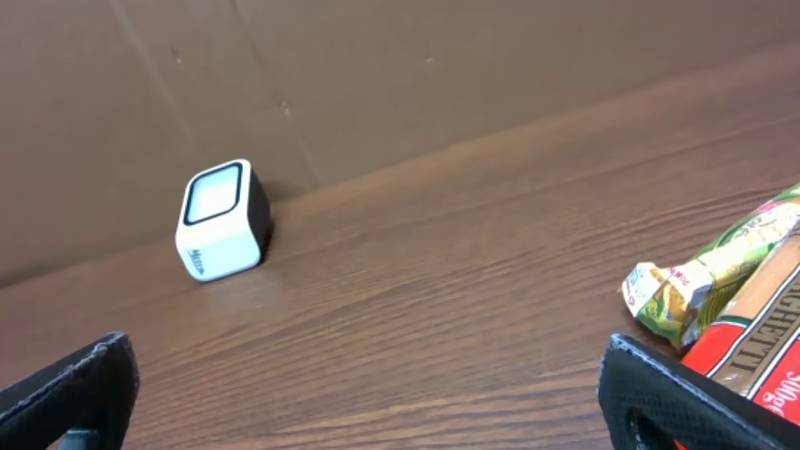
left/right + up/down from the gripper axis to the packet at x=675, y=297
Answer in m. right: 0.162 m, down: 0.087 m
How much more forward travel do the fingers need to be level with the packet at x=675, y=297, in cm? 13.1 cm
